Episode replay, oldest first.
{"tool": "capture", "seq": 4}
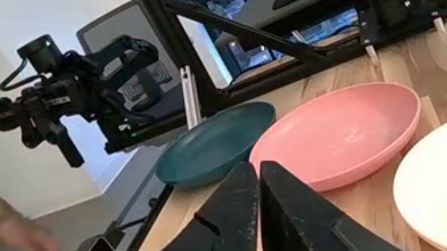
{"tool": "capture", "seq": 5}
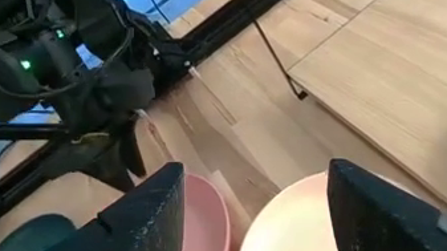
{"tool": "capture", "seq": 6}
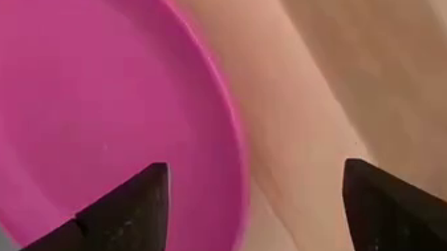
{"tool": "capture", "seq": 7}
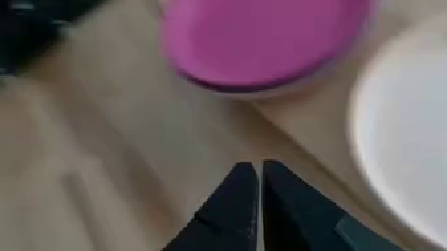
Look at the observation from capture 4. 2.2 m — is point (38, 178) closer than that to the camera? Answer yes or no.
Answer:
no
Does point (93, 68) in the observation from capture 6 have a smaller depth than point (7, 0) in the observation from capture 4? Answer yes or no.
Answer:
yes
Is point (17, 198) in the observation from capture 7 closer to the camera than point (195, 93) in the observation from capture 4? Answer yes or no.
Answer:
yes
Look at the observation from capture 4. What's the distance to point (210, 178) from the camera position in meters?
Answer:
0.580 m
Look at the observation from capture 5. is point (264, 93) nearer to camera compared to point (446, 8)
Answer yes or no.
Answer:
no
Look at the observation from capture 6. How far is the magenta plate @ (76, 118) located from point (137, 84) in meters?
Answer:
0.045 m
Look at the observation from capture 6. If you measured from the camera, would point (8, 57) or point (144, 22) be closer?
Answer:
point (144, 22)
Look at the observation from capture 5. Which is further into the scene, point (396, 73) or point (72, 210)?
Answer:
point (72, 210)
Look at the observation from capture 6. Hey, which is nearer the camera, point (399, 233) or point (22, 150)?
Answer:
point (399, 233)
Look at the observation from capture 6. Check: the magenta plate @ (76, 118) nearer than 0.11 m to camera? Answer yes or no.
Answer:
no
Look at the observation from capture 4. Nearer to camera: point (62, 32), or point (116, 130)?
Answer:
point (116, 130)
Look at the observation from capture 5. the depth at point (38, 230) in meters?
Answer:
0.598 m
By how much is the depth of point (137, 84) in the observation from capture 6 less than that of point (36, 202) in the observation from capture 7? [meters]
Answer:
0.262 m
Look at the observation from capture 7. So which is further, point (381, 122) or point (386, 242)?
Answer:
point (381, 122)
